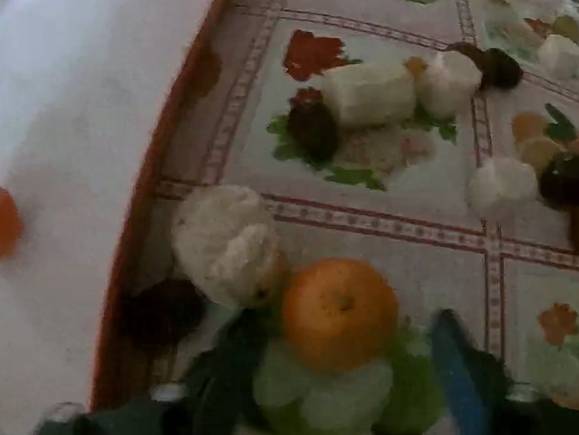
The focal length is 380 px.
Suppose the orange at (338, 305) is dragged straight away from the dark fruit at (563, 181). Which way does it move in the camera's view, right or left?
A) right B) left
B) left
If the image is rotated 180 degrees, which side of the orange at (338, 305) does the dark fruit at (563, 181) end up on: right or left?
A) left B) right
A) left
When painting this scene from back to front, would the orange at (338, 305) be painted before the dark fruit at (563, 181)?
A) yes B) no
B) no
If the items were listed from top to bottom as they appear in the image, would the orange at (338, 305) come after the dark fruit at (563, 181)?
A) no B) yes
B) yes
